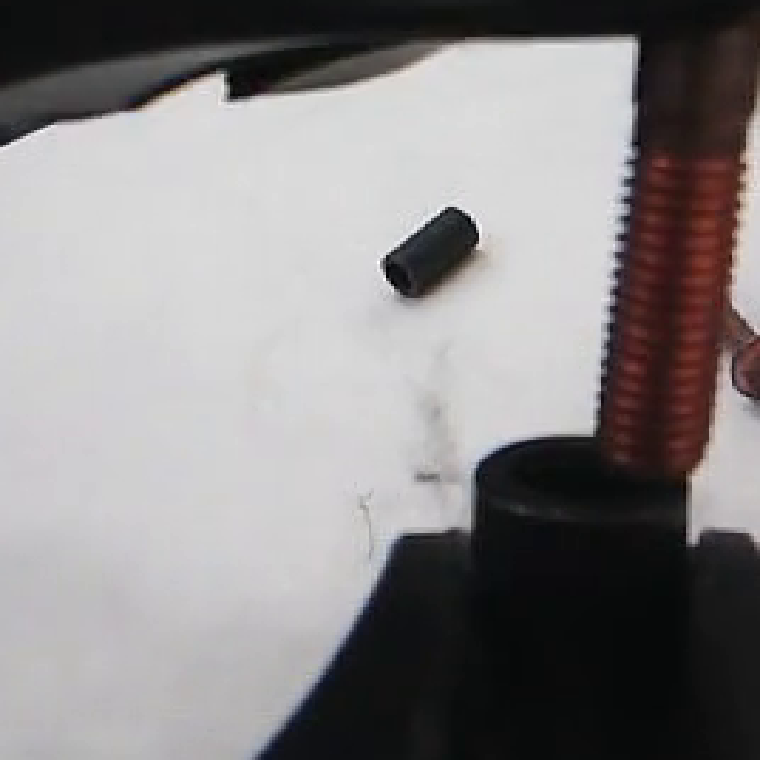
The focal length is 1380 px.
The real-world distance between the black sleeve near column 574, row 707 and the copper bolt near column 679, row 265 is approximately 34 millimetres.
